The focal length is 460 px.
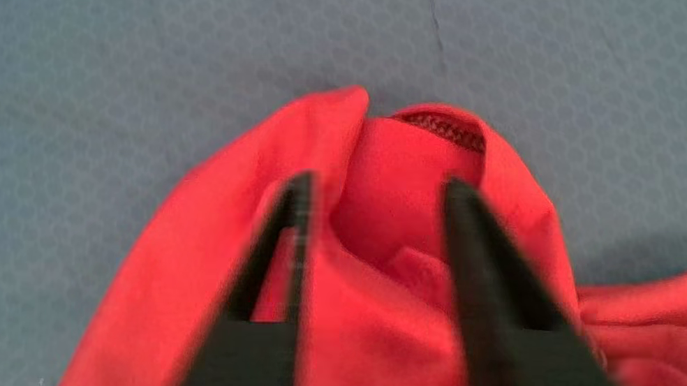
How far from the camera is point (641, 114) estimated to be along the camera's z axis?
0.183 m

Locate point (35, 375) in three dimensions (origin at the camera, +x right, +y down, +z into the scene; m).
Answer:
(-0.129, 0.077, 0.185)

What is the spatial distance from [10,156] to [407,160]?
0.169 meters

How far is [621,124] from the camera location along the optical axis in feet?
0.599

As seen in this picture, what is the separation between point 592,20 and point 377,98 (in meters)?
0.092

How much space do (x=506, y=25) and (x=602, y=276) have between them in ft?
0.355

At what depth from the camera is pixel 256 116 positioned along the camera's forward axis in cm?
18.9

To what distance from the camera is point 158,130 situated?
191 mm

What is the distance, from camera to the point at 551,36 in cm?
18.5

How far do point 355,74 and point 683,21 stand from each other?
0.134 meters

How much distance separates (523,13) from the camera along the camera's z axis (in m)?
0.186

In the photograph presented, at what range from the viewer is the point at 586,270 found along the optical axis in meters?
0.180

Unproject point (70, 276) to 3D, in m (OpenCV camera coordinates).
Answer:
(-0.115, 0.035, 0.187)

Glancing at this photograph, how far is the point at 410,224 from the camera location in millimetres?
178

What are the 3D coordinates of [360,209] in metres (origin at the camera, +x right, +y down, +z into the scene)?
(0.006, 0.007, 0.179)

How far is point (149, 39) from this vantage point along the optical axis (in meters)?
0.194

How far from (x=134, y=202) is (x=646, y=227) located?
0.209 m

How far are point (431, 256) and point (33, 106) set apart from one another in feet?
0.591
